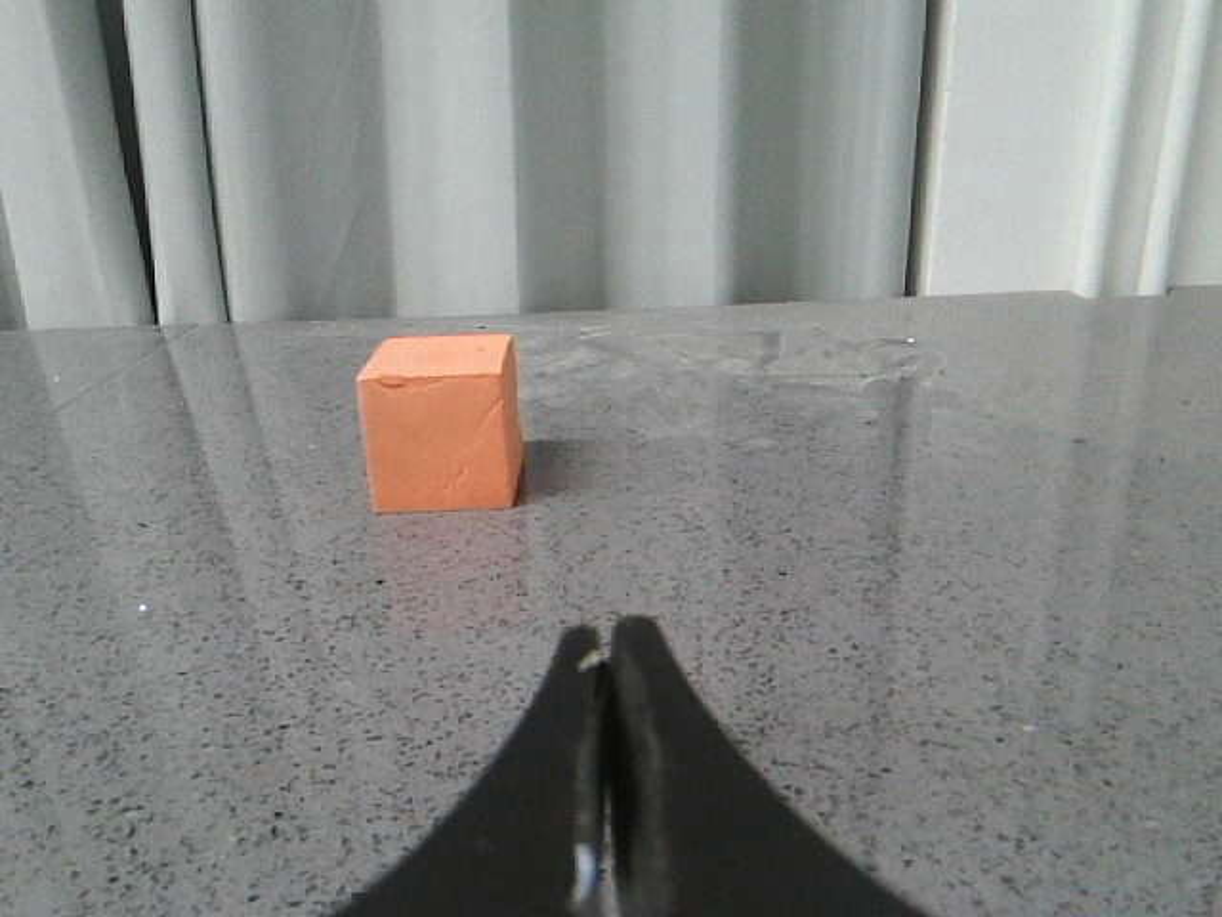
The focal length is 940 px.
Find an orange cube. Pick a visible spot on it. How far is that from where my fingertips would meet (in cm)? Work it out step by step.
Where the fingertips would meet: at (629, 694), depth ~ 11.7 cm
Orange cube: at (440, 396), depth ~ 38.8 cm
Ahead = object depth - fingertip depth = 38.8 - 11.7 = 27.1 cm
Right of the fingertips ~ -7.1 cm
Down from the fingertips ~ -4.8 cm
Distance = sqrt(ahead**2 + right**2 + down**2) = sqrt(27.1**2 + (-7.1)**2 + (-4.8)**2) = 28.4 cm
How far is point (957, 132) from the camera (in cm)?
68.3
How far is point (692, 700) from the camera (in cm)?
9.2
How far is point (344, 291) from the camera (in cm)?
73.9
